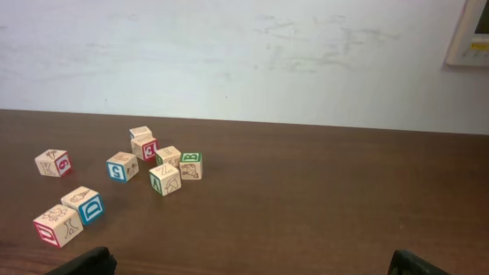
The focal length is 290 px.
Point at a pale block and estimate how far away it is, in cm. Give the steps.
Position in the image: (58, 225)
Opposite edges: (48, 209), (69, 240)
Span in pixels = sqrt((69 - 48)^2 + (240 - 209)^2) = 37 px
Real span: about 4.1 cm
Distance from the camera = focal length * real span / span in pixels = 290 * 4.1 / 37 = 32.1 cm
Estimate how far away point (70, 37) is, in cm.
55.9
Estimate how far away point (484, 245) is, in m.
0.331
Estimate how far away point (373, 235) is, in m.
0.340
